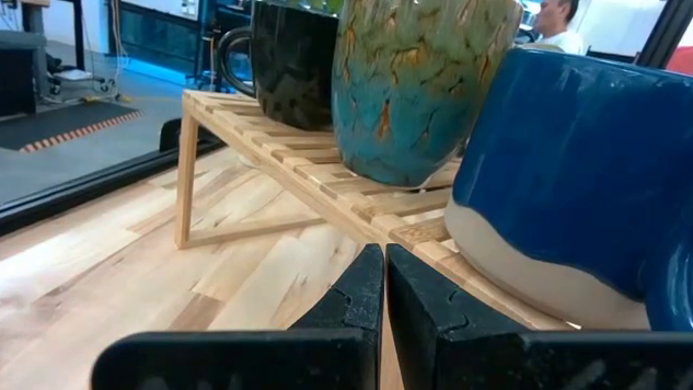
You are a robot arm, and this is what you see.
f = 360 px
Prompt: Work out whether the spot at pixel (272, 121) or the spot at pixel (65, 44) is the more distant one.
Response: the spot at pixel (65, 44)

Prompt: Out of the spot at pixel (163, 45) and the spot at pixel (61, 346), which one is the farther away?
Response: the spot at pixel (163, 45)

Prompt: What depth does the camera see the spot at pixel (131, 107) at (inches)?
Response: 154.1 inches

Prompt: Tell me the distance from the viewpoint to the spot at pixel (361, 283). Use inches.
Response: 3.0 inches

Prompt: How far does the camera sit from the spot at pixel (391, 119) (inches)?
Response: 8.1 inches

